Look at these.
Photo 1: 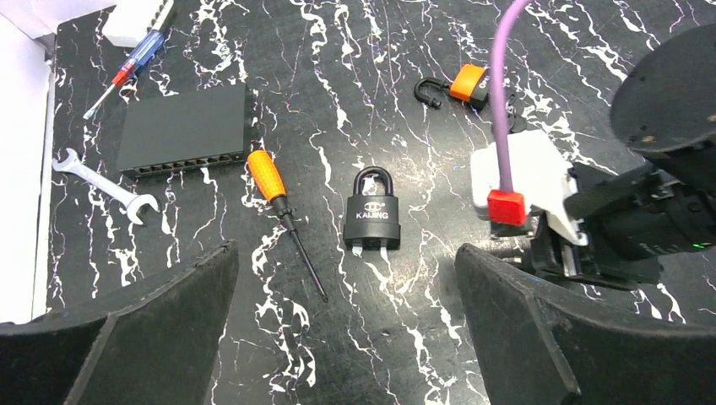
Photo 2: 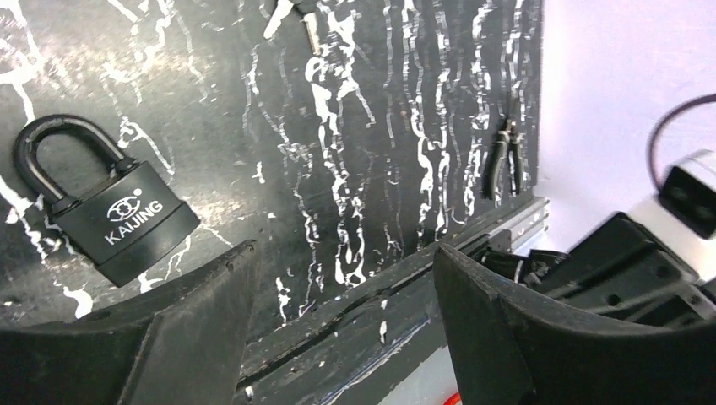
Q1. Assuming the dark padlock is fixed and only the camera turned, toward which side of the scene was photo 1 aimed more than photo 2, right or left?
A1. left

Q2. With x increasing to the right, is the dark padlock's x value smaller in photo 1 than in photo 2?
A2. no

